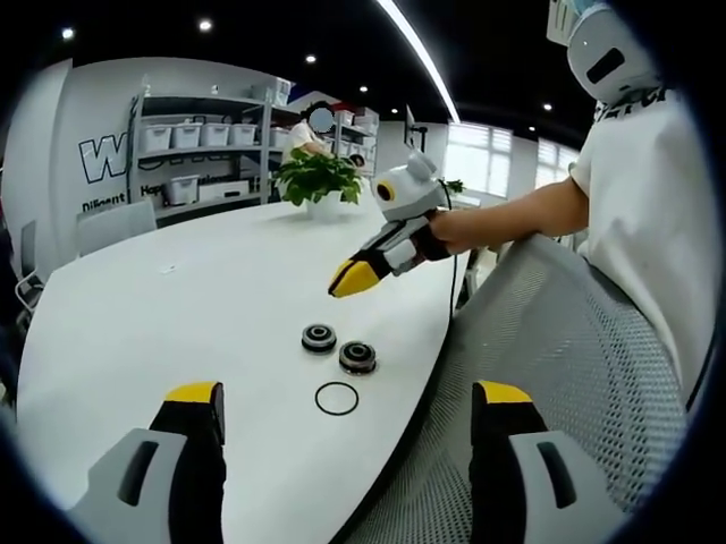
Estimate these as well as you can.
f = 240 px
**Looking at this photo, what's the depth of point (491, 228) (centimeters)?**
28.8 cm, roughly.

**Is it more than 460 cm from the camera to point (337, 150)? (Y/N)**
N

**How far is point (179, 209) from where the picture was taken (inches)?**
67.3 in.

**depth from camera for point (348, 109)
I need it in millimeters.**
Approximately 3902 mm.

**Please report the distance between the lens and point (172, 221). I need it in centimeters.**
I'd say 190.2 cm.

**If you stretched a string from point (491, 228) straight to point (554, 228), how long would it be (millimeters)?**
approx 110 mm

